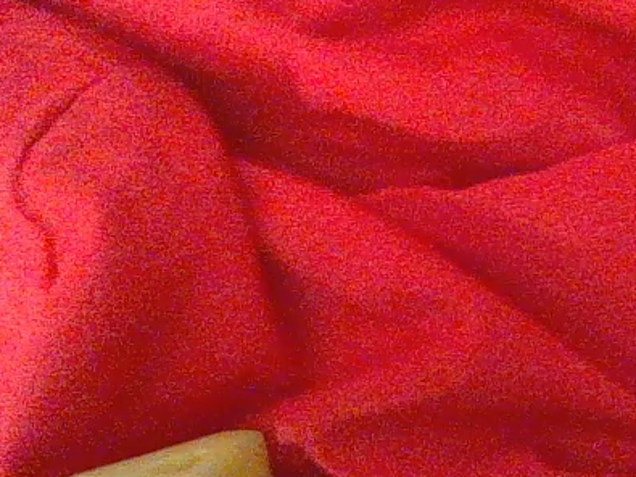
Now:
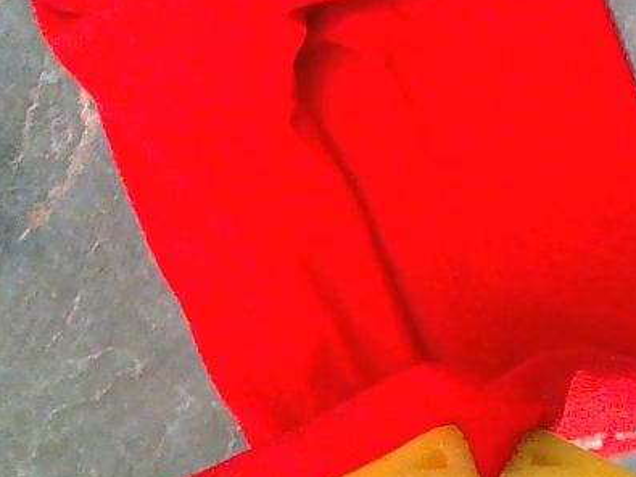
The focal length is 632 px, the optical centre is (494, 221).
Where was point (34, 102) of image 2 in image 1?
out of view
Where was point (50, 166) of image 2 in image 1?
out of view
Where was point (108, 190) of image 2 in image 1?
out of view
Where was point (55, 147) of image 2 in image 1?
out of view
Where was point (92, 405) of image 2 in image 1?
out of view
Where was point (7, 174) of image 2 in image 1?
out of view
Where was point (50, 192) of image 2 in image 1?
out of view
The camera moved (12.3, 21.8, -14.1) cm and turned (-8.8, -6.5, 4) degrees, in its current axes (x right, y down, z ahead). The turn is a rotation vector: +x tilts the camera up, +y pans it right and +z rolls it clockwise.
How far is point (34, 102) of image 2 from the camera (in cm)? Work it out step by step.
In image 1: out of view, so can't triangulate
Estimated depth ≈ 32.9 cm
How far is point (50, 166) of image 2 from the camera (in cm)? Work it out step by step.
In image 1: out of view, so can't triangulate
Estimated depth ≈ 33.6 cm
